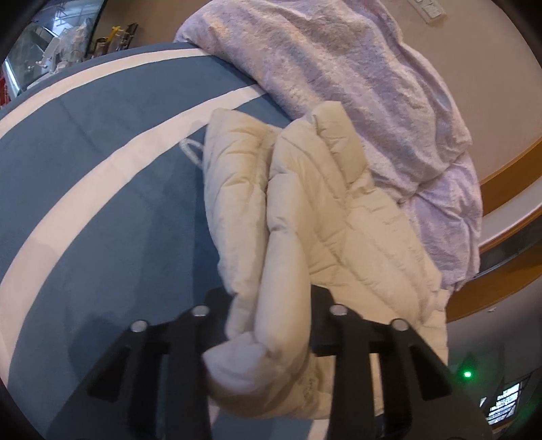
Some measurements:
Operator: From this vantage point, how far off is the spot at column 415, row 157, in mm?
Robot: 344
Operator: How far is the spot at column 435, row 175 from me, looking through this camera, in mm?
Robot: 388
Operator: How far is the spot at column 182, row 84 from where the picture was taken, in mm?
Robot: 193
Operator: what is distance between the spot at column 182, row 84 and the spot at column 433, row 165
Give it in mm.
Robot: 503
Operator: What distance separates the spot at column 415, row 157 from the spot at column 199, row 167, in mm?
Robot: 416
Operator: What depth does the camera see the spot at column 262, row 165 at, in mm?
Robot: 134
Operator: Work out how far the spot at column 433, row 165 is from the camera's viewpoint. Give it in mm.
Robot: 352
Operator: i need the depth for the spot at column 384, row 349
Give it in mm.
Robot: 62
